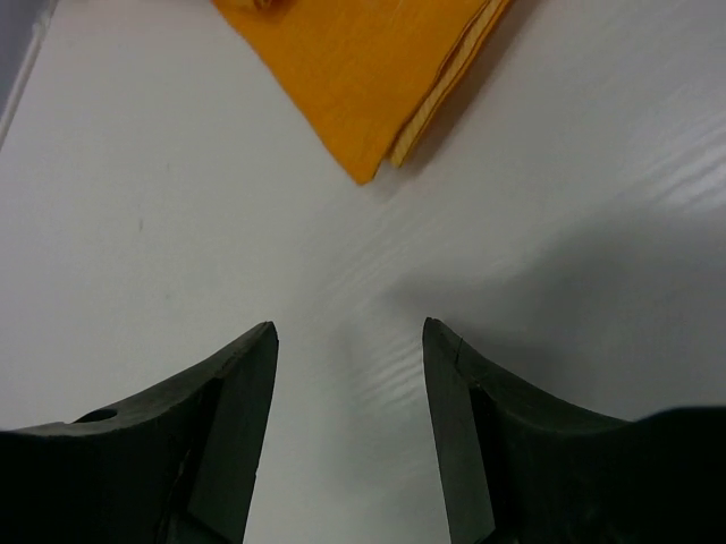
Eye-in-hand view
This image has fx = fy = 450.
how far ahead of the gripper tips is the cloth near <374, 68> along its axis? Approx. 8.8 cm.
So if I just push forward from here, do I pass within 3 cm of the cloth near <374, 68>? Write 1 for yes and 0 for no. 0
